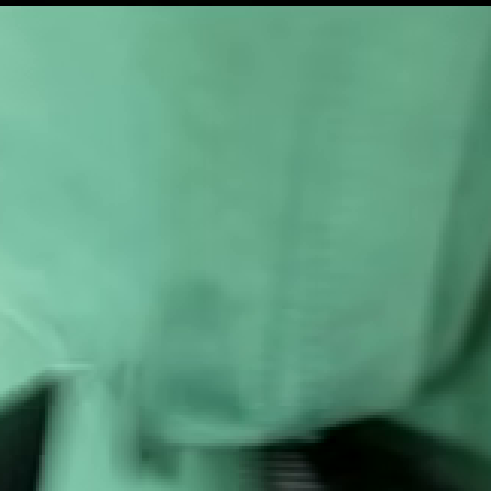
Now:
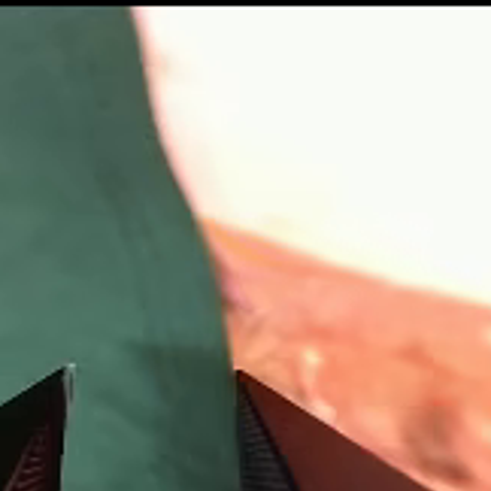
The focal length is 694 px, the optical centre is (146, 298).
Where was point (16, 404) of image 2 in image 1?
on the gripper
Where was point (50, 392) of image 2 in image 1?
on the gripper
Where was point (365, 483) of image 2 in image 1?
on the gripper
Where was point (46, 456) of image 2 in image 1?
on the gripper
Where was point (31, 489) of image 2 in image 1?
on the gripper
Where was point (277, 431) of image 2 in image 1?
on the gripper
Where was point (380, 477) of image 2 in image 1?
on the gripper
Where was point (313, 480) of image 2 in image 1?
on the gripper
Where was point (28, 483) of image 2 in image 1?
on the gripper
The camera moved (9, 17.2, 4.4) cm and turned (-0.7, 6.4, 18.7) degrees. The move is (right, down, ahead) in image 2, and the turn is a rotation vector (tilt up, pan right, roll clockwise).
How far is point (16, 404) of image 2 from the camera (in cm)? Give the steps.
In image 1: it moves with the camera, so can't triangulate
Depth ≈ 16.6 cm
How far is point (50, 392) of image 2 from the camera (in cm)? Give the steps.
In image 1: it moves with the camera, so can't triangulate
Depth ≈ 17.5 cm
